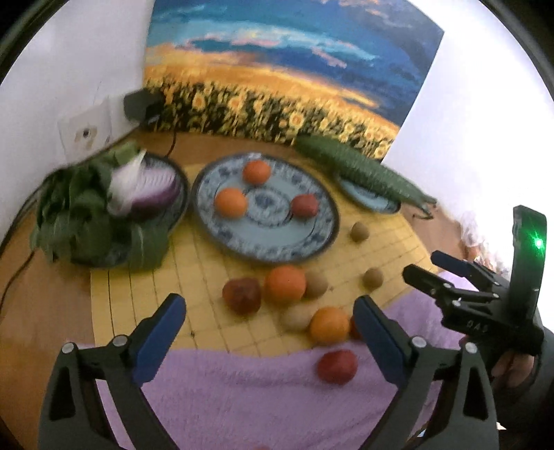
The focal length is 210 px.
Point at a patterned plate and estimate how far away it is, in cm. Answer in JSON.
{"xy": [313, 242], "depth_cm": 22.9}
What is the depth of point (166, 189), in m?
0.172
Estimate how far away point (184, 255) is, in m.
0.195
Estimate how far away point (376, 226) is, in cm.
29.5
